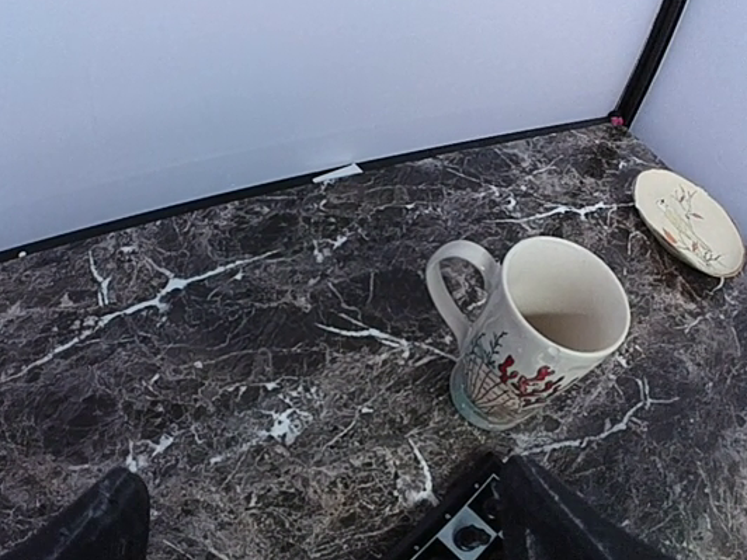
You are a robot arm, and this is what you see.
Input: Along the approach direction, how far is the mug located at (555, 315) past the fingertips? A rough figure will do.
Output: 21 centimeters.
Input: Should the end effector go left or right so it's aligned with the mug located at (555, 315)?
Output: Right.
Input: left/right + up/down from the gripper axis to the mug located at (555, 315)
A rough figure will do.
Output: Right by 17 centimeters, down by 9 centimeters.
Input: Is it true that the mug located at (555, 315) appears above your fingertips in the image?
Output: Yes.
